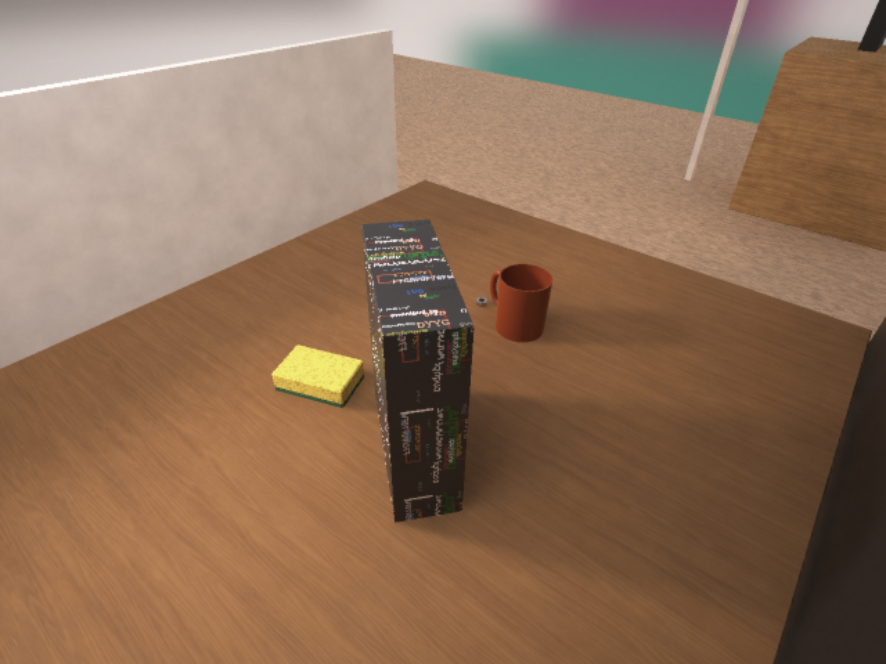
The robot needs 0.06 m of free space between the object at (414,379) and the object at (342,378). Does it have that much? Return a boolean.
false
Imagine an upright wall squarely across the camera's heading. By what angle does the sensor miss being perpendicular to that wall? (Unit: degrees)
approx. 52°
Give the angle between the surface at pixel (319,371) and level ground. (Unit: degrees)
approx. 0°
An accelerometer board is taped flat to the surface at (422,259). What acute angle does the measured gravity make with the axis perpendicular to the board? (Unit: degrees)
approx. 0°
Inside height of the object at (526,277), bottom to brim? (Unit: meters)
approx. 0.09 m
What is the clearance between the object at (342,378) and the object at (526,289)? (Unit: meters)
approx. 0.21 m
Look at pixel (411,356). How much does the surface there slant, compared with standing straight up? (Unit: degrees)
approx. 0°
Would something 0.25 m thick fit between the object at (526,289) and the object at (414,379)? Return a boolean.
false
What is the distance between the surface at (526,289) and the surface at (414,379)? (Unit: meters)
approx. 0.43 m
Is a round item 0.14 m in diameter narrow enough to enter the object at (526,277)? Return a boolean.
false
